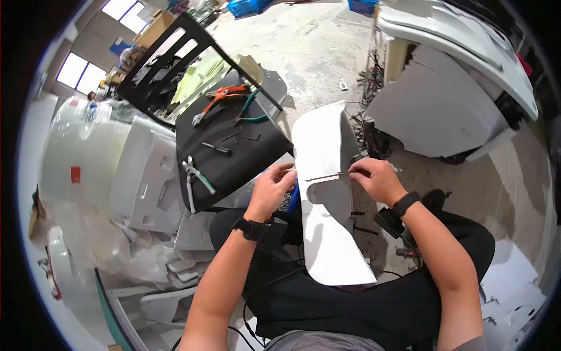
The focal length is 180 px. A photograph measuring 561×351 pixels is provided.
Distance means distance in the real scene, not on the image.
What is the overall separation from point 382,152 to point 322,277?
2.126 ft

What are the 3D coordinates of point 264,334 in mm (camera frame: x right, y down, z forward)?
(-72, 367, 325)

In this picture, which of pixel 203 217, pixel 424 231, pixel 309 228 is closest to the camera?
pixel 424 231

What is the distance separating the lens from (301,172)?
46.1 cm

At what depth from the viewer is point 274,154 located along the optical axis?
0.470m

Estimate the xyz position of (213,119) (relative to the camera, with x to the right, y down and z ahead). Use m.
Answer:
(-0.269, -0.222, 0.539)

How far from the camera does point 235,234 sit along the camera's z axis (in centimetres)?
30.2

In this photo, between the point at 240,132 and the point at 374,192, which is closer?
the point at 374,192

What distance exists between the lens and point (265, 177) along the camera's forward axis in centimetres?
34.5

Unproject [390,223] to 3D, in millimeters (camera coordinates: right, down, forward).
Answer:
(194, 78, 318)

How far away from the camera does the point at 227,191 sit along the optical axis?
18.98 inches

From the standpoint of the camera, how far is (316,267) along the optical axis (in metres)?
0.396

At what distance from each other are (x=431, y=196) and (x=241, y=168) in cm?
75.6

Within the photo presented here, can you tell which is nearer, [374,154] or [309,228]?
[309,228]

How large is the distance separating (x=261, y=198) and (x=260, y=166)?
0.167 metres

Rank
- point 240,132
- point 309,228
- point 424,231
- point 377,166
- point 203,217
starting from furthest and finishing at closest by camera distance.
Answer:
point 203,217, point 240,132, point 309,228, point 377,166, point 424,231

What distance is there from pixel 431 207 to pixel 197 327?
34.11 inches

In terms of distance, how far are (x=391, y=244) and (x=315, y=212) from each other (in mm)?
513

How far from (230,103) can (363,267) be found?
0.604 m

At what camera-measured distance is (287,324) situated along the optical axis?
1.050 ft

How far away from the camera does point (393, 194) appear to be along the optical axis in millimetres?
300

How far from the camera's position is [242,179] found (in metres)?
0.471
